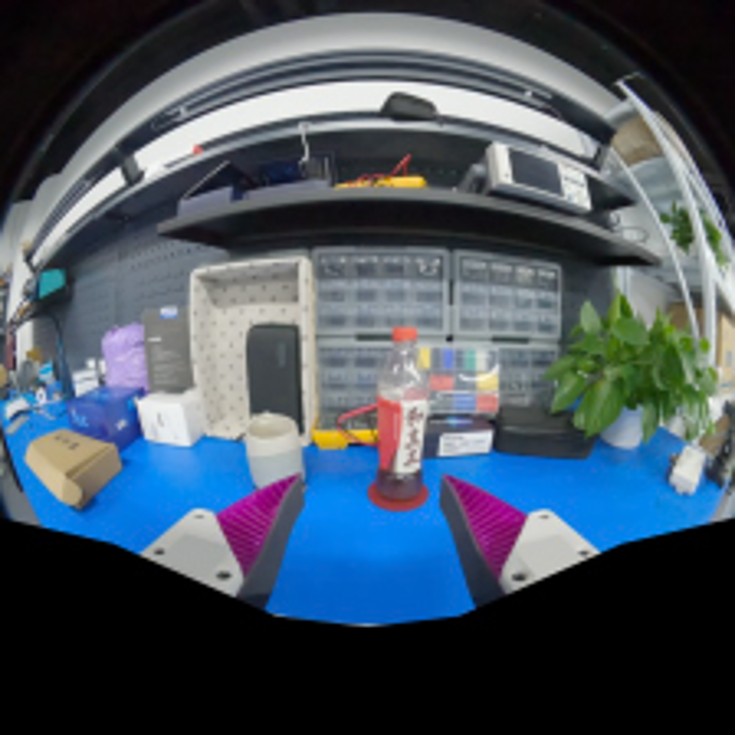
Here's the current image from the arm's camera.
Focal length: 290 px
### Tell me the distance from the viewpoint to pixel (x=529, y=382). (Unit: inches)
23.3 in

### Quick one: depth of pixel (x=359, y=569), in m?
0.245 m

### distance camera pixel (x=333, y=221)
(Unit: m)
0.554 m

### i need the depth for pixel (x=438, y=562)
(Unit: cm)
25.0 cm

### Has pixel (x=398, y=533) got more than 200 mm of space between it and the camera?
yes

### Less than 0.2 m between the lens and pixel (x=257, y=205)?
no

